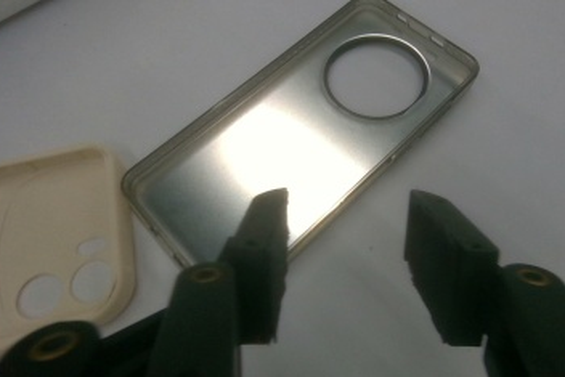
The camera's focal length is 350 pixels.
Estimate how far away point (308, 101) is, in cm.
17.7
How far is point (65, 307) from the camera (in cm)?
13.9
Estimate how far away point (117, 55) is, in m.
0.191
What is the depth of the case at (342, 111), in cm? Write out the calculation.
Physical span ~ 17.7 cm
Opposite edges: (167, 246), (442, 36)
Apparent span = sqrt((442 - 167)**2 + (246 - 36)**2) = 346 px
Depth = focal length * physical span / apparent span = 350 * 17.7 / 346 = 17.9 cm
